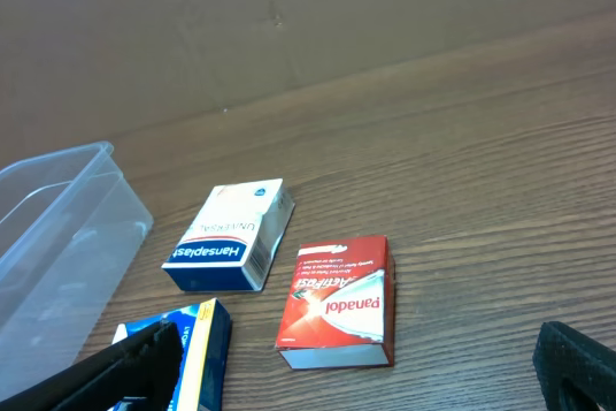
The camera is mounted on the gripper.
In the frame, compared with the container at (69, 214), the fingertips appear lower.
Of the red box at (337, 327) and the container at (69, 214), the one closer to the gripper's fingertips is the red box.
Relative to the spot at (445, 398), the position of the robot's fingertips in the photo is higher.
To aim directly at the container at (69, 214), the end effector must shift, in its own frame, down.
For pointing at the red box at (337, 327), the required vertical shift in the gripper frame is down.
